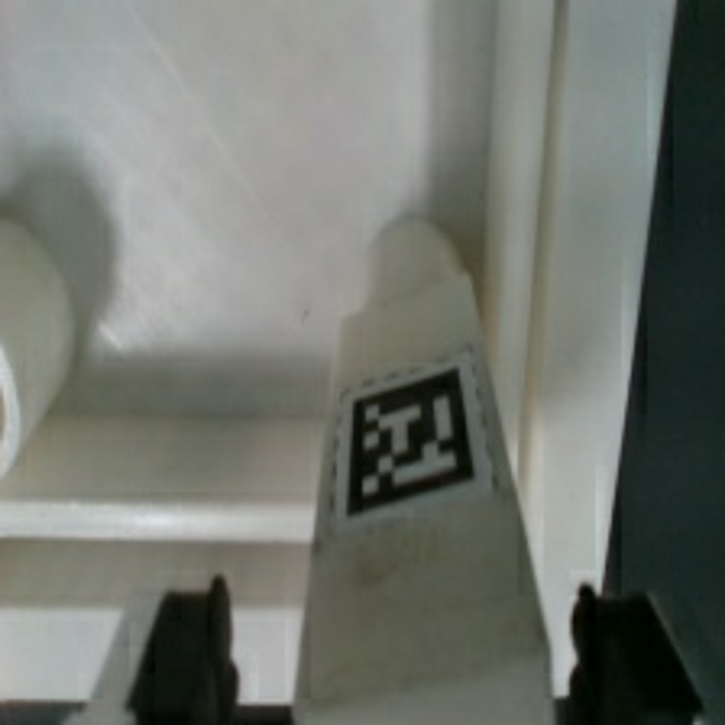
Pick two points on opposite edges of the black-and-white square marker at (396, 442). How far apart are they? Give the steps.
Real size ≈ 2.5 cm
Endpoints: (336, 458), (480, 421)
Apparent size = √((480 - 336)² + (458 - 421)²) = 149 px
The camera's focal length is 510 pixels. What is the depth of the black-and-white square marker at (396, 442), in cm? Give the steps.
Distance from the camera = focal length × real size / apparent size = 510 × 2.5 / 149 = 8.6 cm
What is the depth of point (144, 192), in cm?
14.2
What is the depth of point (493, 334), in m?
0.124
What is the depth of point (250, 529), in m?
0.138
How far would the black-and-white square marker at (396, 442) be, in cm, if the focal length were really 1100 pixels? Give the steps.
Distance from the camera = focal length × real size / apparent size = 1100 × 2.5 / 149 = 18.5 cm
